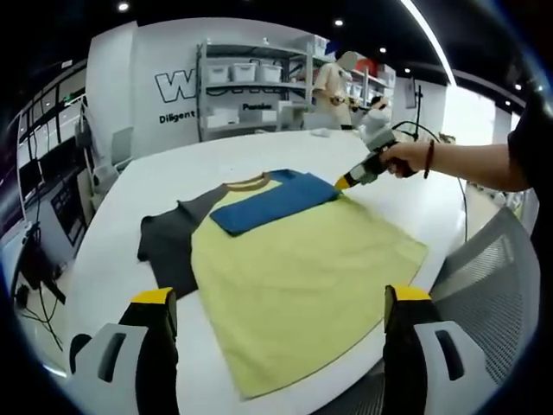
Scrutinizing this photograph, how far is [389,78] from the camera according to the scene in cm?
321.8

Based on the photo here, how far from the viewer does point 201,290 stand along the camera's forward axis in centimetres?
20.4

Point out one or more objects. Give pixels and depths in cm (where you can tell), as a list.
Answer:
- yellow T-shirt (302, 285): 22.0 cm
- white table (112, 260)

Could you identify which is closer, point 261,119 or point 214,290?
point 214,290

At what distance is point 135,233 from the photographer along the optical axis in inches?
11.37

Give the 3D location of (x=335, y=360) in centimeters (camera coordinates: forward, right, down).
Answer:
(13.4, 5.7, 15.8)

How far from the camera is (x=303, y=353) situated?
14.3cm

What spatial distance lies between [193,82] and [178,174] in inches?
90.72

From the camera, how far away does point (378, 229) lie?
31.7 centimetres

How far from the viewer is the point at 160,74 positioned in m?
1.584

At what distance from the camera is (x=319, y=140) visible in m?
1.021

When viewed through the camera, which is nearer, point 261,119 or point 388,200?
point 388,200

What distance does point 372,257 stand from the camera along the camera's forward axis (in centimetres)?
25.8

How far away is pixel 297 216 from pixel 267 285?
6.43 inches

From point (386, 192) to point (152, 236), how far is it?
0.572 meters

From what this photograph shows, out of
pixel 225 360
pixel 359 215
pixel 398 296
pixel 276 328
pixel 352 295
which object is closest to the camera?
pixel 398 296

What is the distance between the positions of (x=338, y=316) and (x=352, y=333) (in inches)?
1.12

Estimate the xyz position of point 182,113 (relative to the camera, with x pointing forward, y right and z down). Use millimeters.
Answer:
(2060, -1370, -1311)
